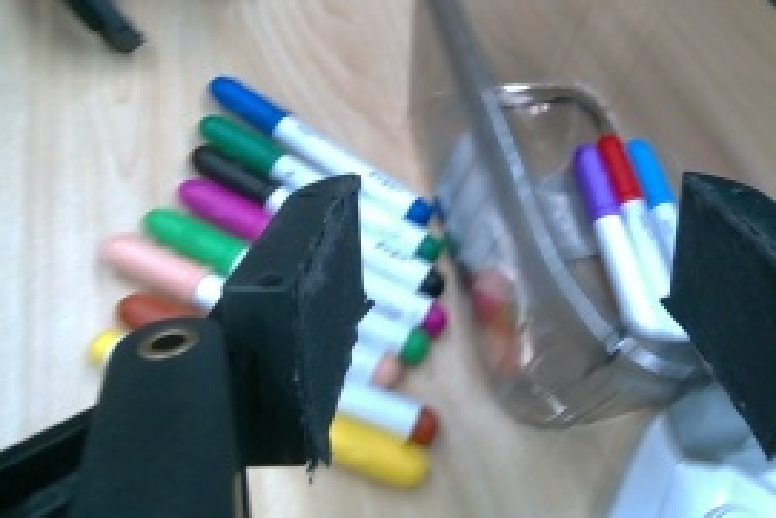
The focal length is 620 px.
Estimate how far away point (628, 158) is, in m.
0.34
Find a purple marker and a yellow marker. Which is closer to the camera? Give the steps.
Purple marker: at (611, 227), depth ~ 30.6 cm
Yellow marker: at (370, 453), depth ~ 22.9 cm
Comparison: 22.9 < 30.6
Closer: yellow marker
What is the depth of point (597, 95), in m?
0.39
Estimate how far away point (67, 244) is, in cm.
26.9
